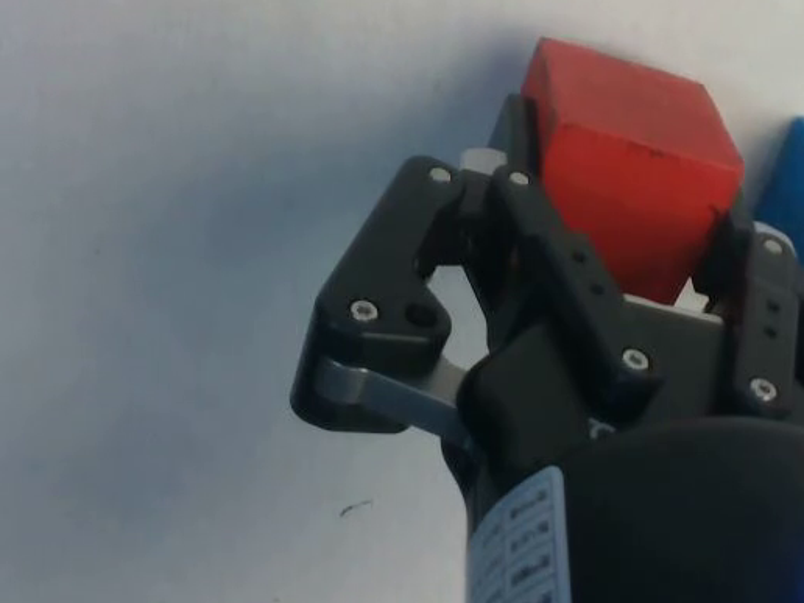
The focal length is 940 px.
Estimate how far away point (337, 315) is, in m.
0.151
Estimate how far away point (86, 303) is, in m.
0.324
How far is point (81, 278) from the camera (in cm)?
31.7
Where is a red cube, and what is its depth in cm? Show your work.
Location: (642, 167)
Edges: (541, 150), (727, 207)
Apparent size = sqrt((727 - 541)**2 + (207 - 150)**2) = 195 px
Actual size ~ 4.5 cm
Distance from the camera = focal length * actual size / apparent size = 940 * 4.5 / 195 = 21.7 cm
